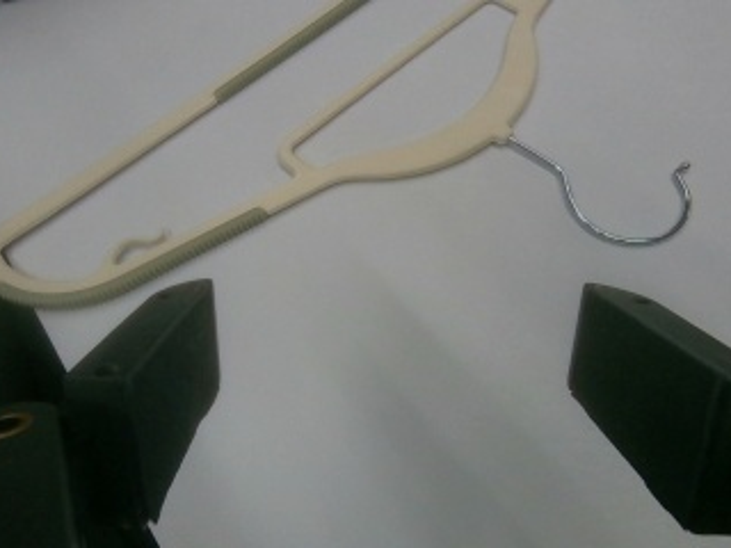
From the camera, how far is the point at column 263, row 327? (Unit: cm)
19 cm
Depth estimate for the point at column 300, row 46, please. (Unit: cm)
26 cm
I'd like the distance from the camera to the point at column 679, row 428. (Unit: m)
0.07 m
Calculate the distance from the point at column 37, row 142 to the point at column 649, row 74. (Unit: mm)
299 mm
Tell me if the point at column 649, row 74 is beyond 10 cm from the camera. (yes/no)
yes
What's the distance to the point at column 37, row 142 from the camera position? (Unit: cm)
24 cm
